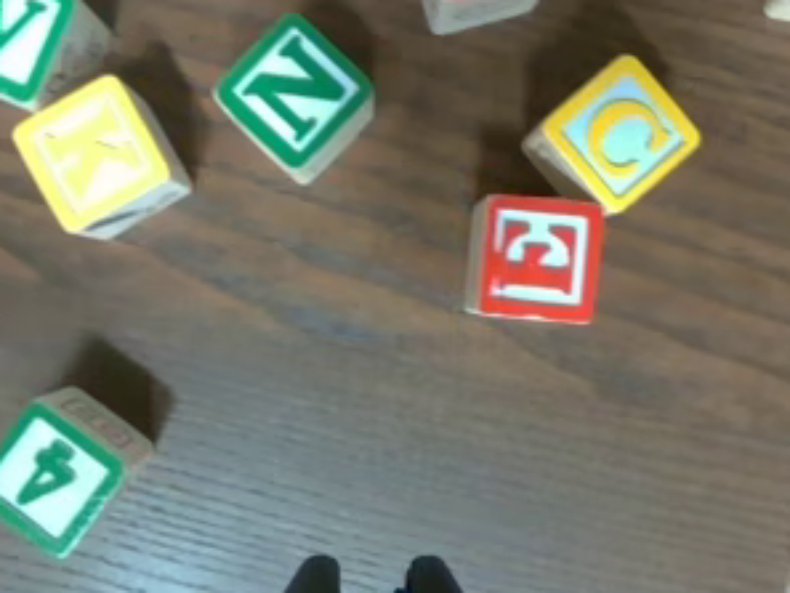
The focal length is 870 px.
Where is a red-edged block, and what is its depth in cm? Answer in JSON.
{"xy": [533, 272], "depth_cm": 21.4}
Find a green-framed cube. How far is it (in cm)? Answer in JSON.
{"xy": [19, 43], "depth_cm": 21.4}
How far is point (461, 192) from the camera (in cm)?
24.4
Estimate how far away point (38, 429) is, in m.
0.215
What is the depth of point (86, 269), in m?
0.245
